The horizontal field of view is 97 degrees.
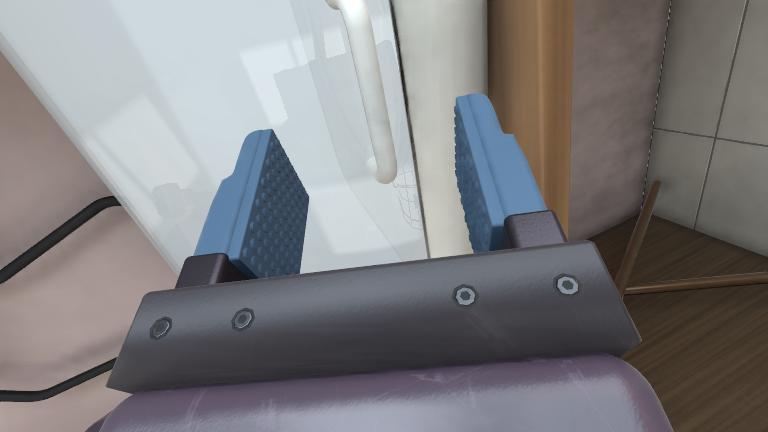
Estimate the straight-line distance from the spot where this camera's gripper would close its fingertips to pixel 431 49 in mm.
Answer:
73

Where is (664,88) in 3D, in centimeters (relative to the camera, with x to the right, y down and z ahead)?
(69.1, -31.4, 84.6)

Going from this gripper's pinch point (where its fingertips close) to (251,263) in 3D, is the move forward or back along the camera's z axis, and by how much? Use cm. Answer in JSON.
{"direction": "back", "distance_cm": 3.7}

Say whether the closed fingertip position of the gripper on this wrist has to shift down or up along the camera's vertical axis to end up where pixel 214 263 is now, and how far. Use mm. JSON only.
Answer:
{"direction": "down", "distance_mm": 35}

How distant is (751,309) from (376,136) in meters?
0.931

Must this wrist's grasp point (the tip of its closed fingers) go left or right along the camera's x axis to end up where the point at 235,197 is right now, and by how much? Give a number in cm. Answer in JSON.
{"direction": "left", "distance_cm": 3.8}

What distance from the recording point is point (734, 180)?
78.4cm

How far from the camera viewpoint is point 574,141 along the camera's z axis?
0.826m

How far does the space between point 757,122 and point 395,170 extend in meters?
0.955

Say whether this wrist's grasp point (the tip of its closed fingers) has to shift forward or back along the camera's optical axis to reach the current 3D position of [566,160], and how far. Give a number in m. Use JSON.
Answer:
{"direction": "forward", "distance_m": 0.052}

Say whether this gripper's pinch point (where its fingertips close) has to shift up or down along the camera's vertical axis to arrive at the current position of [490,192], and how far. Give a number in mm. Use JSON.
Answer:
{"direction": "down", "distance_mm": 18}

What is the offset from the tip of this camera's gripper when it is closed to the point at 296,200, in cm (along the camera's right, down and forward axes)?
(-2.9, 1.8, 0.1)

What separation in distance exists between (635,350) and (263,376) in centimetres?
82.5

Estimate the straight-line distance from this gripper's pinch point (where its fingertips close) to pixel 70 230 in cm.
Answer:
56.4

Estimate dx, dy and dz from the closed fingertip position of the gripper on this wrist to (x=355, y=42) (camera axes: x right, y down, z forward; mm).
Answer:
(-6, -43, 1)

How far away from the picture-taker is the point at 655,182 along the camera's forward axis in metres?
0.929

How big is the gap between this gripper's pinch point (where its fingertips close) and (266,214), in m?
0.046

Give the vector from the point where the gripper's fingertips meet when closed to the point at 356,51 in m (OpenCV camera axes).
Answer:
(-0.006, -0.040, 0.003)

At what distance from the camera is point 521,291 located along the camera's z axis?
2.41 inches

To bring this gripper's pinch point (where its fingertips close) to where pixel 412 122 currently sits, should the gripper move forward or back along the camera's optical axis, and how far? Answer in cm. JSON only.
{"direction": "forward", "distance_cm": 5.3}
